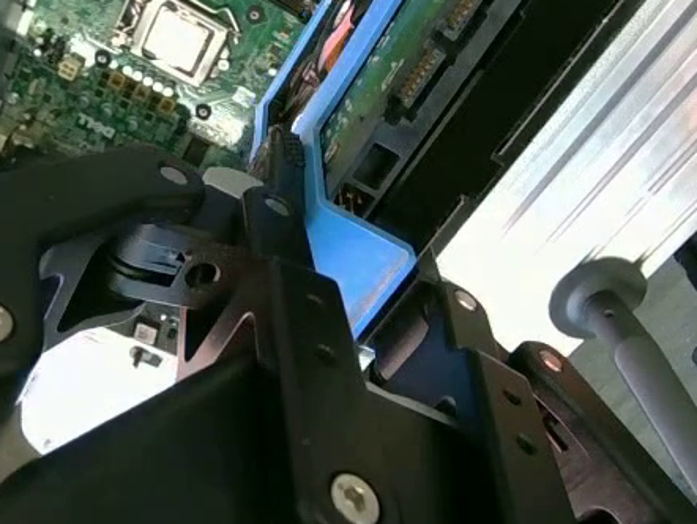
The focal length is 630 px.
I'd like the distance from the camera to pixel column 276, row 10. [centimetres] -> 39
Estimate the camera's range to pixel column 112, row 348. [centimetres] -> 33
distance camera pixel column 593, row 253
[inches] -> 21
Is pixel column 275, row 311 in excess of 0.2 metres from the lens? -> no
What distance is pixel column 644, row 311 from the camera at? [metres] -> 1.65
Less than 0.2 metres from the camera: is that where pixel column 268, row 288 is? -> yes
